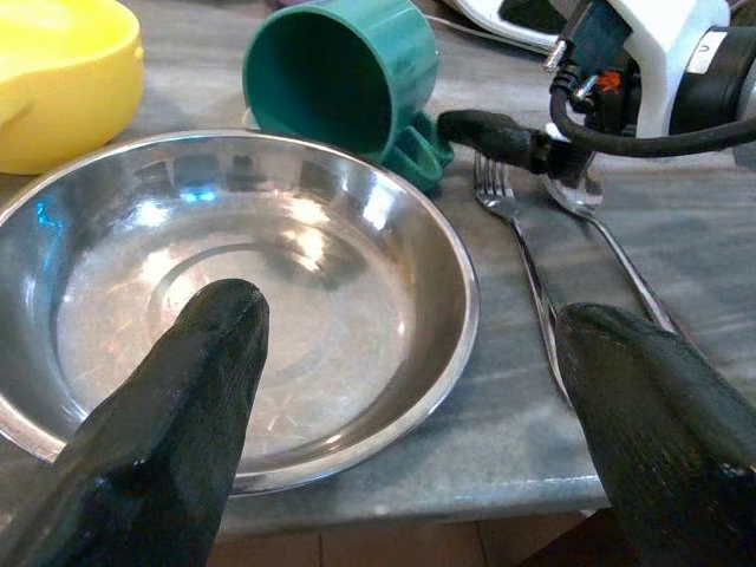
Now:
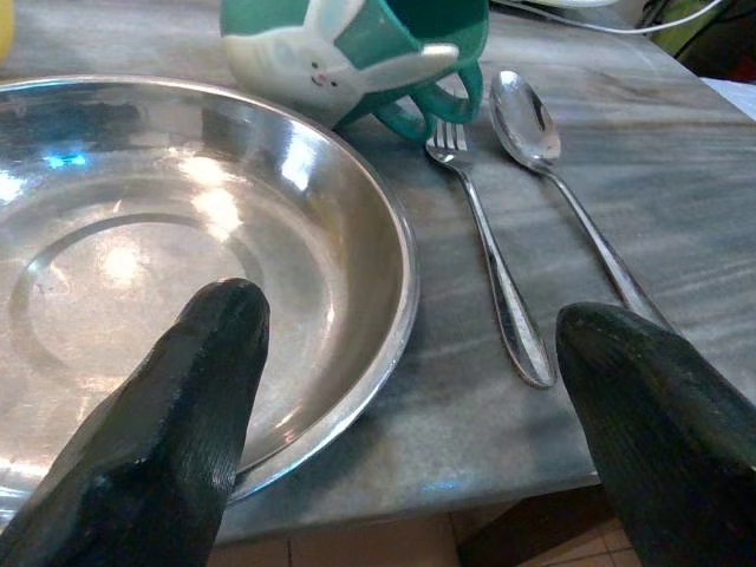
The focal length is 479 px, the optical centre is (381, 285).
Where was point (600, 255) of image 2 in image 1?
[639, 294]
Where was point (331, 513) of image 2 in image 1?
[401, 507]
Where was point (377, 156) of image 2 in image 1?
[435, 199]
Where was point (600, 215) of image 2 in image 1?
[640, 257]
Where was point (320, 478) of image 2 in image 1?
[392, 477]
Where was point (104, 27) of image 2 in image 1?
[202, 83]
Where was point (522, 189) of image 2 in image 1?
[567, 233]
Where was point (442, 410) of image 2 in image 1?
[495, 427]
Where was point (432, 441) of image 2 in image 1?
[486, 453]
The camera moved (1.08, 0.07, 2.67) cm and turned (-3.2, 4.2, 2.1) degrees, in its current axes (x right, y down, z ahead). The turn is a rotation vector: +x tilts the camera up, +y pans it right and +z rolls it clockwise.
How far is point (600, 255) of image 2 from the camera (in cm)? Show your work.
Same point in image 1: (639, 294)
Lens distortion: small
With the camera's turn undone = (639, 294) rotated by (3.2, -4.2, -2.1) degrees = (595, 259)
Shift in x = 595 - 600 = -5 px, too small to triangulate
Depth by eye ≈ 21.6 cm
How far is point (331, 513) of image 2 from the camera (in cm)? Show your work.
Same point in image 1: (401, 507)
Lens distortion: small
With the camera's turn undone = (401, 507) rotated by (3.2, -4.2, -2.1) degrees = (373, 475)
Shift in x = 373 - 331 = 42 px
Pixels from centre = 373 - 381 = -8 px
Depth = (focal length × move right - pixels from centre × move ahead) / shift = (479 × 1.08 - (-8) × 2.67) / 42 = (517.32 - (-21.36)) / 42 = 538.68 / 42 = 12.8 cm
